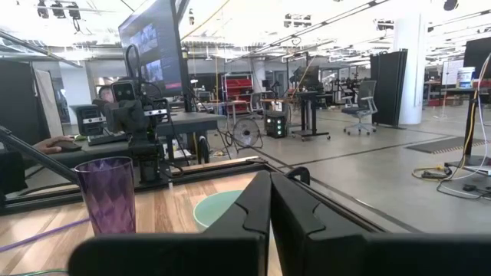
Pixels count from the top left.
Should the hand be moved left or right to match up with the purple faceted cup at (104, 175)?
Left.
Measured only along the gripper's pointing direction, how far away from the fingertips is the purple faceted cup at (104, 175)?
0.253 meters.
